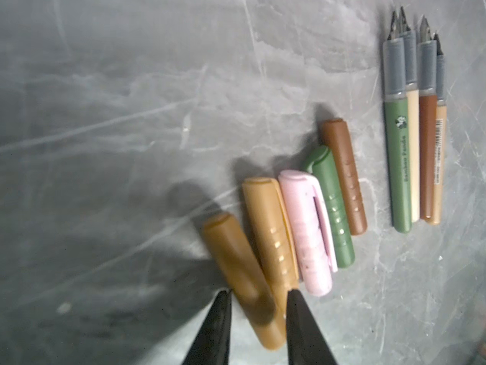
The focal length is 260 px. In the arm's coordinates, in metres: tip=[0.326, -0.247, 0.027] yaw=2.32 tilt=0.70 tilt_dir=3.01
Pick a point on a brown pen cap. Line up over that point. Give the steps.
Brown pen cap: at (335, 132)
Going straight down, the gripper lands at: (254, 304)
Gap right in the picture ≈ 0.043 m
Gap up in the picture ≈ 0.061 m
Picture right, in the arm's axes = (cos(yaw), sin(yaw)) = (cos(2.32), sin(2.32)) = (-0.681, 0.732)
Picture up, in the arm's axes = (-sin(yaw), cos(yaw)) = (-0.732, -0.681)
Move = gap right × picture right + gap up × picture up = 0.043 × (-0.681, 0.732) + 0.061 × (-0.732, -0.681) = (-0.074, -0.010) m
Goal = tip + move = (0.326, -0.247) + (-0.074, -0.010) = (0.252, -0.257) m
Distance to move = √((-0.074)² + (-0.010)²) = 0.075 m
Lined up to begin with (within 0.02 m)? 0.075 ≥ 0.02, so no
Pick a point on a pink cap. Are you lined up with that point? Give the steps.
Pink cap: at (310, 228)
Going straight down, the gripper lands at: (254, 304)
Gap right in the picture ≈ 0.029 m
Gap up in the picture ≈ 0.022 m
Picture right, in the arm's axes = (cos(yaw), sin(yaw)) = (cos(2.32), sin(2.32)) = (-0.681, 0.732)
Picture up, in the arm's axes = (-sin(yaw), cos(yaw)) = (-0.732, -0.681)
Move = gap right × picture right + gap up × picture up = 0.029 × (-0.681, 0.732) + 0.022 × (-0.732, -0.681) = (-0.036, 0.006) m
Goal = tip + move = (0.326, -0.247) + (-0.036, 0.006) = (0.290, -0.241) m
Distance to move = √((-0.036)² + 0.006²) = 0.036 m
Lined up (within 0.02 m)? 0.036 ≥ 0.02, so no
